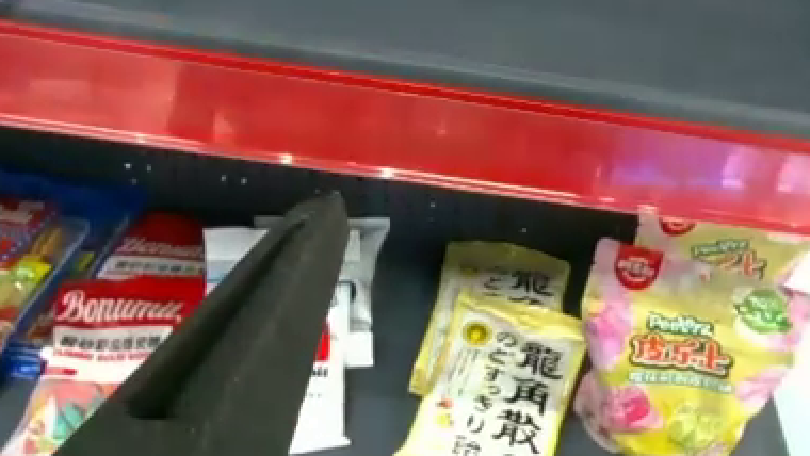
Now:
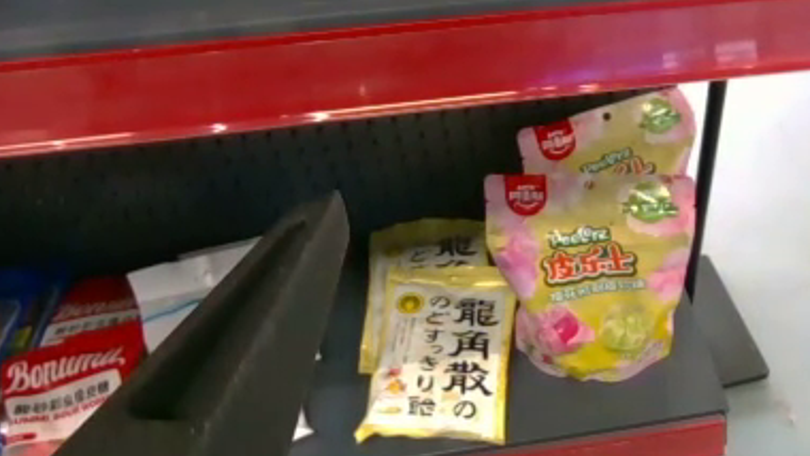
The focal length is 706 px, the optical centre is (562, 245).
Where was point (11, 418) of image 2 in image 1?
[56, 347]
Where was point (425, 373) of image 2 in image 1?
[477, 414]
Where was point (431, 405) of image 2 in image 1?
[476, 450]
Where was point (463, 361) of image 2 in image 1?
[518, 410]
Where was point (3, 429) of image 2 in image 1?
[45, 354]
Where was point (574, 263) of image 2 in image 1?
[665, 349]
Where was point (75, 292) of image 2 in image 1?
[144, 226]
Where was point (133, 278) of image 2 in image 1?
[208, 234]
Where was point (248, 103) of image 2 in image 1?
[434, 157]
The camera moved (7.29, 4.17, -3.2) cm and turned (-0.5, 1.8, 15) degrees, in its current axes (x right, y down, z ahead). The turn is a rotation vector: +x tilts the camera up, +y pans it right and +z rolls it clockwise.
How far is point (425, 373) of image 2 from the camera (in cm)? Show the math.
Same point in image 1: (477, 414)
Lens distortion: small
Without the rotation = (477, 414) rotated by (0.5, -1.8, -15) degrees = (501, 427)
Parallax in x = 501 − 425 = 76 px
Pixels from centre = 501 − 562 = -61 px
Depth = (focal length × move right − pixels from centre × move ahead) / parallax = (706 × 7.29 − (-61) × (-3.2)) / 76 = (5146.74 − 195.2) / 76 = 4951.54 / 76 = 65.2 cm
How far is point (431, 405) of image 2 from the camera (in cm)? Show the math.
Same point in image 1: (476, 450)
Lens distortion: small
Without the rotation = (476, 450) rotated by (0.5, -1.8, -15) degrees = (509, 462)
Parallax in x = 509 − 431 = 78 px
Pixels from centre = 509 − 562 = -53 px
Depth = (focal length × move right − pixels from centre × move ahead) / parallax = (706 × 7.29 − (-53) × (-3.2)) / 78 = (5146.74 − 169.6) / 78 = 4977.14 / 78 = 63.8 cm
